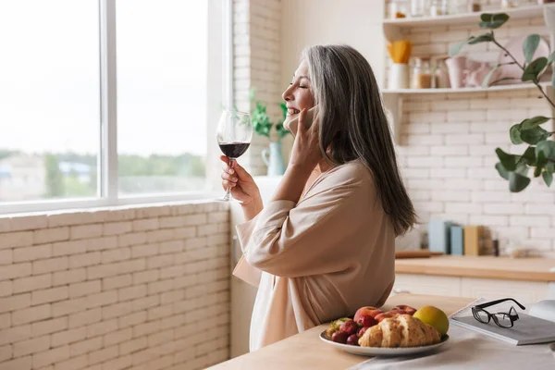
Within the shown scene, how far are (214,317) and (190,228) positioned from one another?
0.63 m

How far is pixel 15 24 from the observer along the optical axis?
3590 millimetres

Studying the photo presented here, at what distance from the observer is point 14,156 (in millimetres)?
3600

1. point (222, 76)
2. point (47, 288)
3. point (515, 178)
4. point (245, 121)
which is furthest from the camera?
point (222, 76)

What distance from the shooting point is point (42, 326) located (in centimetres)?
349

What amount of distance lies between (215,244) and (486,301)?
8.07 ft

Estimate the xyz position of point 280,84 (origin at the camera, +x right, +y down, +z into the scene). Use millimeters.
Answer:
(23, -710, 5340)

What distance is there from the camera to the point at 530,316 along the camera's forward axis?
204cm

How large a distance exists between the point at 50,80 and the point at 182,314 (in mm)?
1547

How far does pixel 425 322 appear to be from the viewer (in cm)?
177

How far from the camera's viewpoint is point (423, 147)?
4844 mm

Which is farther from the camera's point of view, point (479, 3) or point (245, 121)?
point (479, 3)

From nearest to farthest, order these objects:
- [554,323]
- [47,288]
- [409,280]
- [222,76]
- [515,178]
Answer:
[515,178]
[554,323]
[47,288]
[409,280]
[222,76]

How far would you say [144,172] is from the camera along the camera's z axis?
443cm

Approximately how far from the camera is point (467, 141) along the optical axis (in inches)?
186

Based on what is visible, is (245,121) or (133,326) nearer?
(245,121)

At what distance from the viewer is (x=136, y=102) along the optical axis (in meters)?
4.35

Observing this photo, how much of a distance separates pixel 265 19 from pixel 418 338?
3.82 meters

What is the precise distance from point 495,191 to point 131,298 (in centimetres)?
228

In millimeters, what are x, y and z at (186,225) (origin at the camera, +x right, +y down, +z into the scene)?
(-536, 237, 4438)

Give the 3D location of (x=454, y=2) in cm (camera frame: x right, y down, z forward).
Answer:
(107, -110, 456)

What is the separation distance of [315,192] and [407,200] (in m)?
0.30

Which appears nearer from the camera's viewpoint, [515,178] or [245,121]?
[515,178]
